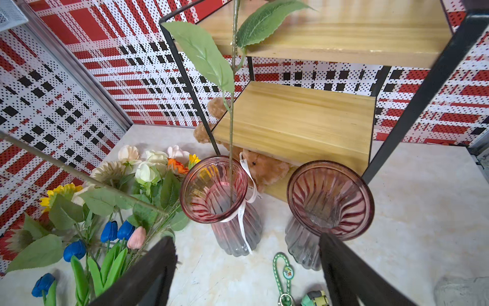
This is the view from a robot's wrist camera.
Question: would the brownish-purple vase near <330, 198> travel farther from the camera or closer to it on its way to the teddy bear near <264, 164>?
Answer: Farther.

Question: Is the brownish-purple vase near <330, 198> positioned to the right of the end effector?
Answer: Yes.

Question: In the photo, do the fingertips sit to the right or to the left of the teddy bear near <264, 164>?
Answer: Left.

